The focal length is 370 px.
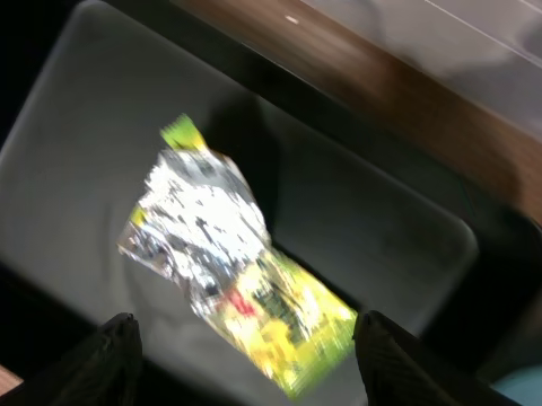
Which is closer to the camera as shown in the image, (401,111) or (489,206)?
(489,206)

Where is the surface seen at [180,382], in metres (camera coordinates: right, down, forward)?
(-0.052, 0.103, 0.204)

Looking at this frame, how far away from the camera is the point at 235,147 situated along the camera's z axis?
19.3 cm

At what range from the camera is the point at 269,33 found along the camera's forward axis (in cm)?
18.9

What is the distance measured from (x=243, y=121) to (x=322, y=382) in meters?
0.148

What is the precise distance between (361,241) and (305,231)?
0.030 m

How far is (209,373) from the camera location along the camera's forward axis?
0.667ft

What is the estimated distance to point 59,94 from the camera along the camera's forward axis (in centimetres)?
19.2

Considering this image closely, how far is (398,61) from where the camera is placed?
18.8 cm

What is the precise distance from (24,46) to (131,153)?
0.075 metres

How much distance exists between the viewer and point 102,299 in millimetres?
201

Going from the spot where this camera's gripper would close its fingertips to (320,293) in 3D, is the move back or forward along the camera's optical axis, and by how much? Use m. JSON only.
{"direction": "forward", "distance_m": 0.100}

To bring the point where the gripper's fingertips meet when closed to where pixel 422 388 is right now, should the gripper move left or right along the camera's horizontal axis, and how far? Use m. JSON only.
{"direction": "right", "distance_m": 0.032}

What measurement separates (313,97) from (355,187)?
2.17 inches

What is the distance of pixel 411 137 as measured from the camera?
7.52 inches

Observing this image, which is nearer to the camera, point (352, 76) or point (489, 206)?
point (489, 206)

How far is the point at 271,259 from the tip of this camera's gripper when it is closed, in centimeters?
9.7

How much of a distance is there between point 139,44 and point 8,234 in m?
0.131

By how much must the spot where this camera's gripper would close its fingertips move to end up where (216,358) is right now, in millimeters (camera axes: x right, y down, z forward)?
(-23, 53, 107)

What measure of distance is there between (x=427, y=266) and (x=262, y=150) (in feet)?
0.343

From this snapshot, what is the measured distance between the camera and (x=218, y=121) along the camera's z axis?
7.55 inches

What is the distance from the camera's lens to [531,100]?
0.185m

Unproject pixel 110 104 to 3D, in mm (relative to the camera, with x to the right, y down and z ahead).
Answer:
(-87, -53, 192)

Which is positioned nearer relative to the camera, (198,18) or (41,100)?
(198,18)

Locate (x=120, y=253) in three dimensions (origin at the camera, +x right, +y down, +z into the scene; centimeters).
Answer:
(-8.4, 2.8, 19.8)
